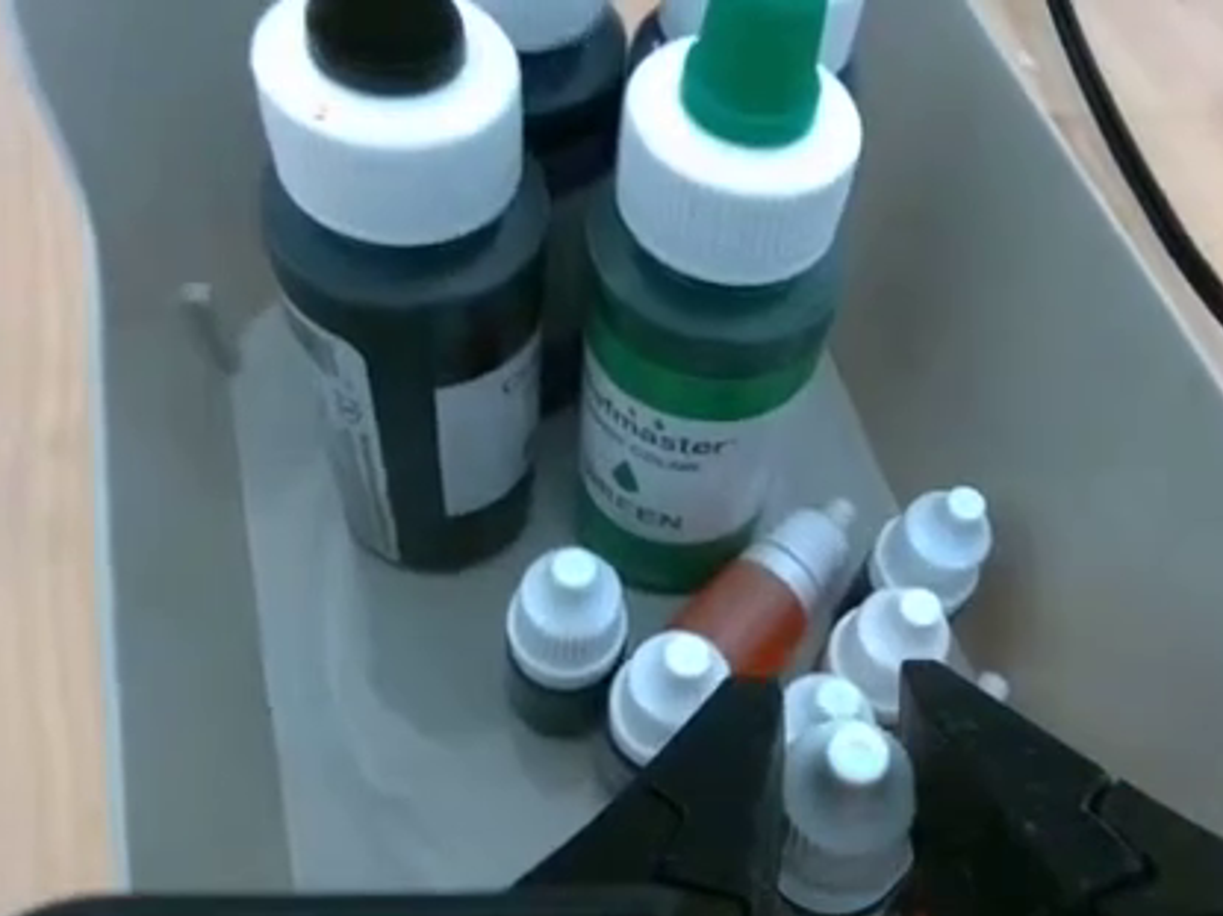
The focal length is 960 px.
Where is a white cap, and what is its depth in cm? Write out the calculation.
Position in the image: (399, 163)
Edge pixels: (263, 123), (520, 123)
Size in pixels = 520 - 263 = 257 px
Physical size: about 2.6 cm
Distance from the camera = focal length * physical size / size in pixels = 960 * 2.6 / 257 = 9.7 cm
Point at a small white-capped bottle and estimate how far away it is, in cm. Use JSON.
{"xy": [673, 673], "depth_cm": 13.3}
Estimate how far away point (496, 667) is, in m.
0.17
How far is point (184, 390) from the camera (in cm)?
15.7
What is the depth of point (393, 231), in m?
0.11
